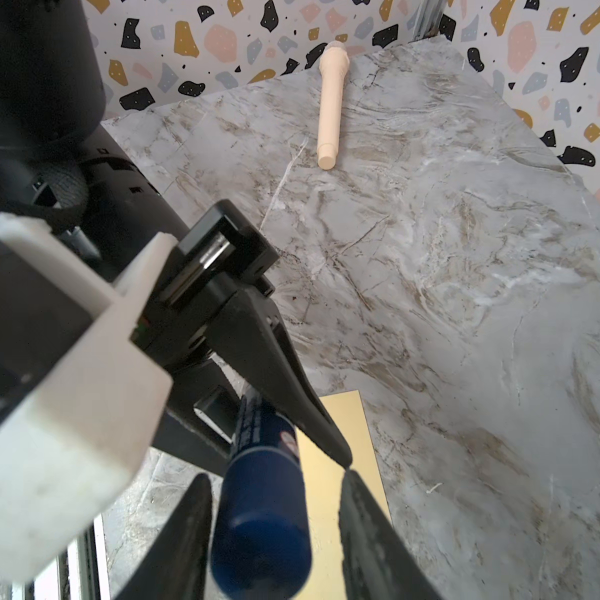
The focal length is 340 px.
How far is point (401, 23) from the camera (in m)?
0.665
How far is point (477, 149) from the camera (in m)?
0.515
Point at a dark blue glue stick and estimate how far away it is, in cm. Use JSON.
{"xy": [262, 536], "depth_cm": 8.0}
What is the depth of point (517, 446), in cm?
33.9
